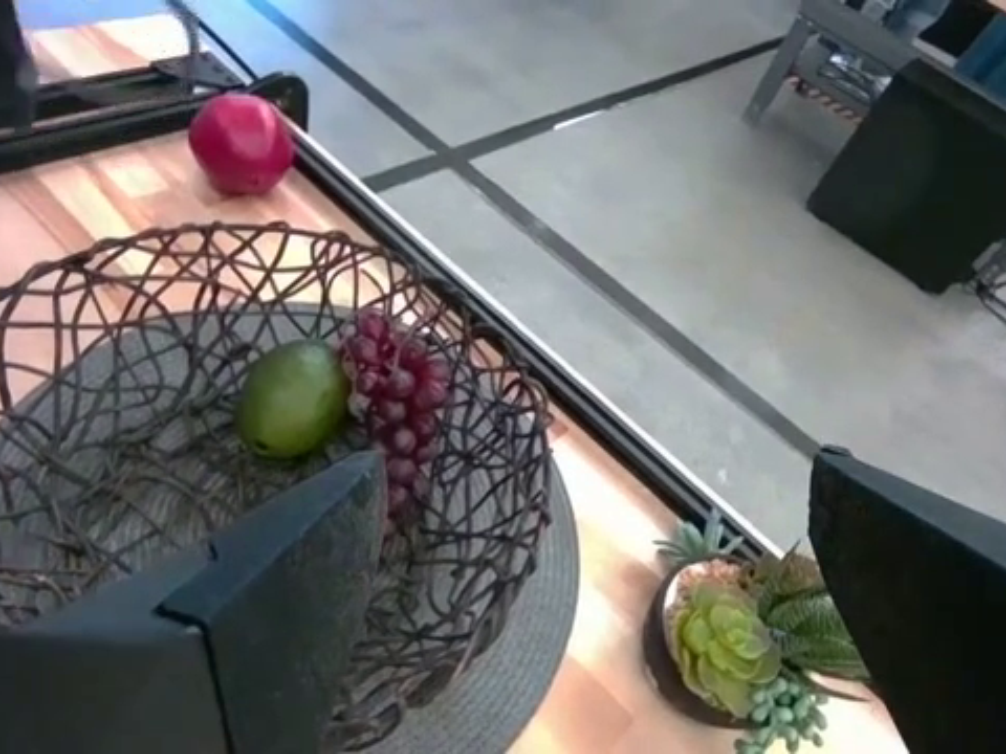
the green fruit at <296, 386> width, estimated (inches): 2.5
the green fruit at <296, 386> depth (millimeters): 401
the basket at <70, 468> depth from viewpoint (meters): 0.397
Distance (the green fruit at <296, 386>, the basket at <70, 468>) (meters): 0.141
